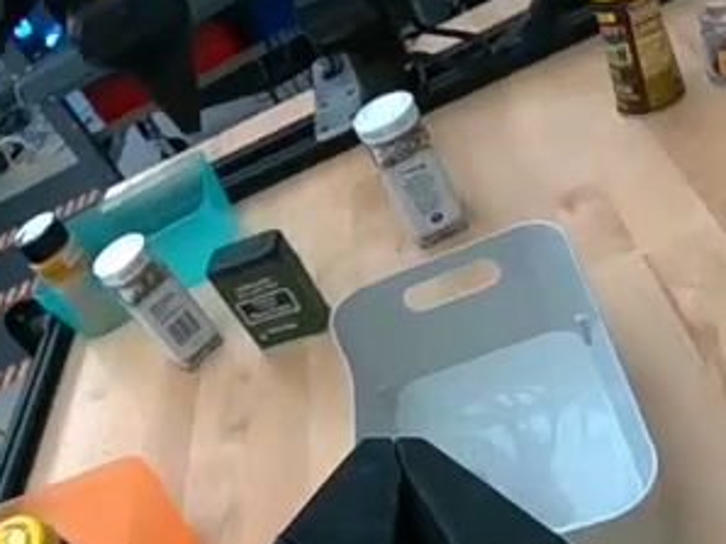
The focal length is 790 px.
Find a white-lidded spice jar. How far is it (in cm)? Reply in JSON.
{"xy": [162, 308], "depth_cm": 59.7}
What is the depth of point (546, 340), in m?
0.47
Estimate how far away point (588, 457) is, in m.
0.41
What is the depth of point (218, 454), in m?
0.55
